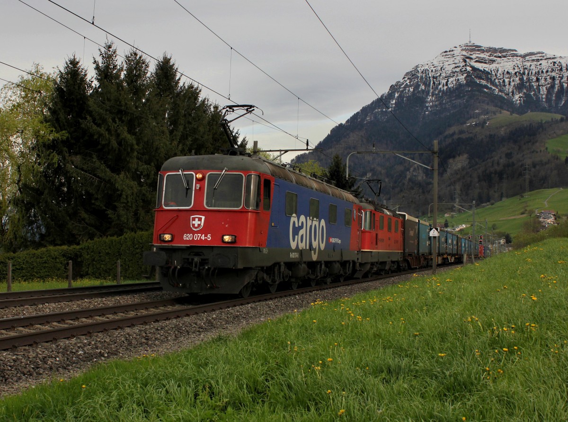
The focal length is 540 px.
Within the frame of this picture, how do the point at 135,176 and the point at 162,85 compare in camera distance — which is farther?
the point at 162,85

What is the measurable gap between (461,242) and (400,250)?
27.9 metres

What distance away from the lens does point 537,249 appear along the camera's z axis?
2803cm

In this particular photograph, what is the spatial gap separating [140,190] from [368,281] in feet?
44.8

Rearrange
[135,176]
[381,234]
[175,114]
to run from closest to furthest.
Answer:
[381,234]
[135,176]
[175,114]

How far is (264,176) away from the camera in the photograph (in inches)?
524

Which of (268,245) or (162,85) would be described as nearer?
(268,245)

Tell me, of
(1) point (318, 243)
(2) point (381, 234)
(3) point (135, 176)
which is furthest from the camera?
(3) point (135, 176)

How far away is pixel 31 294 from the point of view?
1478cm

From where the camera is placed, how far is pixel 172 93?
3741 cm

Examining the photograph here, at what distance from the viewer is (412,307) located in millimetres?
8711

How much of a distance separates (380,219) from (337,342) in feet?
63.0

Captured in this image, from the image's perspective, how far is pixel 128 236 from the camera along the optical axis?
975 inches

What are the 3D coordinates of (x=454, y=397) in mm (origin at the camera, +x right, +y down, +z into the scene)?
(1327, 1448, 4184)

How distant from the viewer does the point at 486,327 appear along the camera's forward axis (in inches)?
233

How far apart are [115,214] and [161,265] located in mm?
16916

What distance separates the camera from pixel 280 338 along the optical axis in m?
6.65

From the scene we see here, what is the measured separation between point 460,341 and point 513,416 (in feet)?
6.13

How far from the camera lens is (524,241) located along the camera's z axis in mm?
73375

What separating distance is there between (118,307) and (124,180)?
18.1m

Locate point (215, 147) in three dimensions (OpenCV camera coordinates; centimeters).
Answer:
(-475, -439, 3741)

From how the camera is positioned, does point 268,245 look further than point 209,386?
Yes

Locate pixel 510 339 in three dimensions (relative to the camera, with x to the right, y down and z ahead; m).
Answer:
(2.24, 1.27, 5.31)
